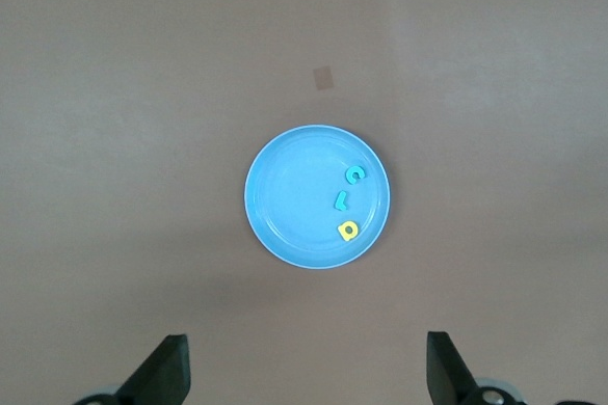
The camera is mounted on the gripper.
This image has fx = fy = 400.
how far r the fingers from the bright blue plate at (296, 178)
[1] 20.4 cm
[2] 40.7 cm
2
